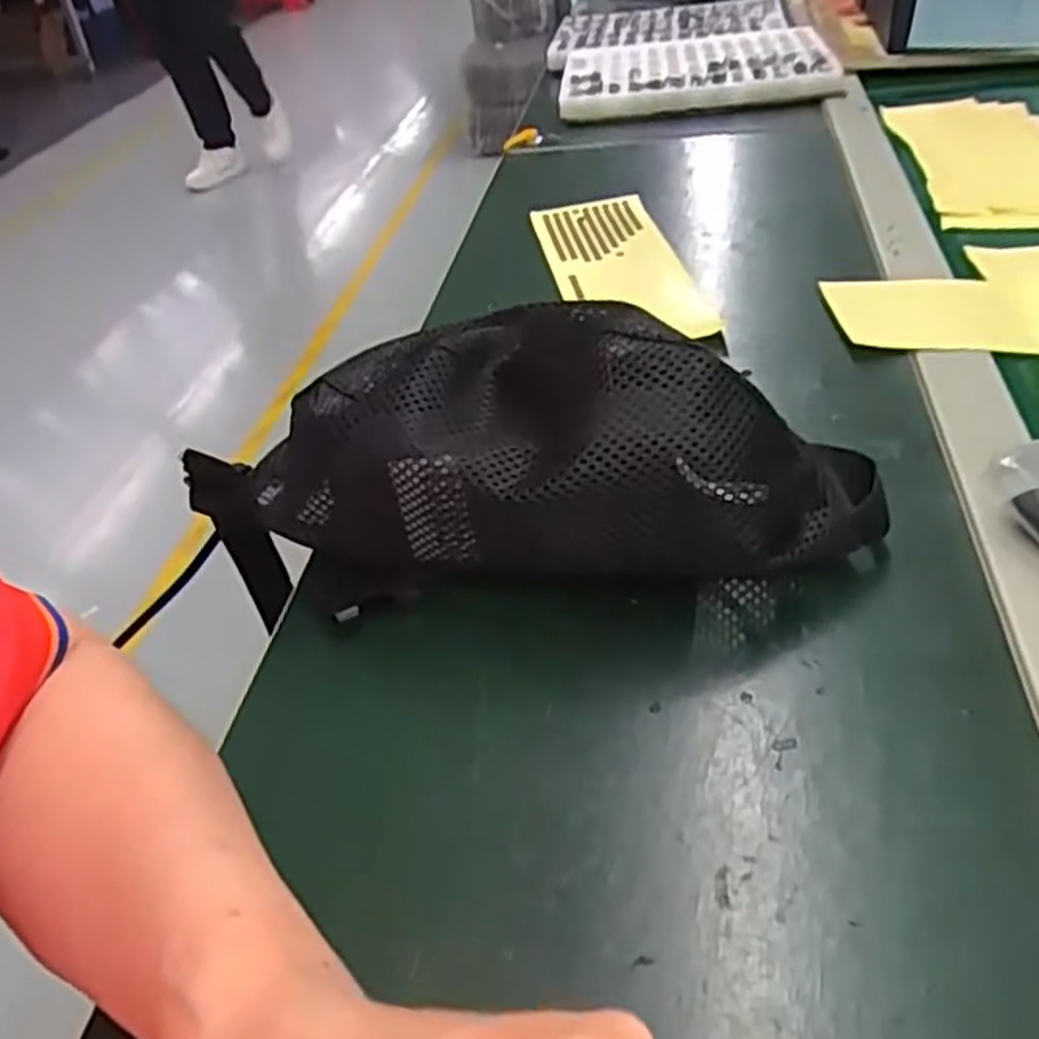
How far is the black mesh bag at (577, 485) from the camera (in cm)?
39.8
